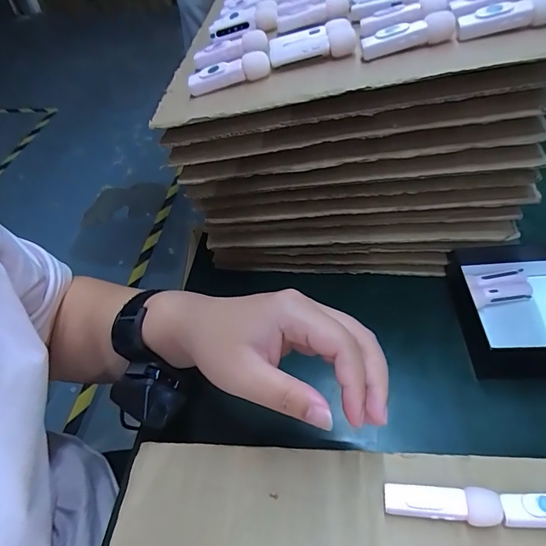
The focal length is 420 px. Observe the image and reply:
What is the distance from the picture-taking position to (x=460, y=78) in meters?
0.291

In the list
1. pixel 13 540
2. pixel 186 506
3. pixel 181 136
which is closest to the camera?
pixel 13 540

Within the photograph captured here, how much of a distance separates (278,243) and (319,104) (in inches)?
6.11

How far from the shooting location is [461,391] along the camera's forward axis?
35.4 centimetres

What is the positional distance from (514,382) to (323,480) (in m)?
0.187

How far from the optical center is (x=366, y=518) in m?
0.256

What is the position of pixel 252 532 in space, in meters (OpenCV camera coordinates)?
(-0.012, 0.158, 0.257)

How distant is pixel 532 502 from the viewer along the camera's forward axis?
0.238 metres

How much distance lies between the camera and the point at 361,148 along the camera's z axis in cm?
32.9

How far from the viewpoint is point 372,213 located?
38.1 centimetres

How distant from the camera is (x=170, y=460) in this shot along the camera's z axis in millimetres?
290

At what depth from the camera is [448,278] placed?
0.428 m

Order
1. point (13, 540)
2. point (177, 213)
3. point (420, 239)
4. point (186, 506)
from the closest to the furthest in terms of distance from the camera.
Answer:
1. point (13, 540)
2. point (186, 506)
3. point (420, 239)
4. point (177, 213)

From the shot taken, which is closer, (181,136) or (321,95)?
(321,95)

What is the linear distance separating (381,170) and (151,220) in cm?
146.4

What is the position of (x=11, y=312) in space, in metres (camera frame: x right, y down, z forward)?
(-0.151, 0.023, 0.244)

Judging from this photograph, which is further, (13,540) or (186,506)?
(186,506)

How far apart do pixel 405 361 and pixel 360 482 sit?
138 mm

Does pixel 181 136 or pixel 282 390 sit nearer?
pixel 282 390

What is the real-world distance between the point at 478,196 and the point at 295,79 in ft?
0.589

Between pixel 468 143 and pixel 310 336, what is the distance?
0.663ft

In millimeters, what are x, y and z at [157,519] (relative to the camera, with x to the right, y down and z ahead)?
(-73, 157, 267)

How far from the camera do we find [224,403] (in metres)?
0.358
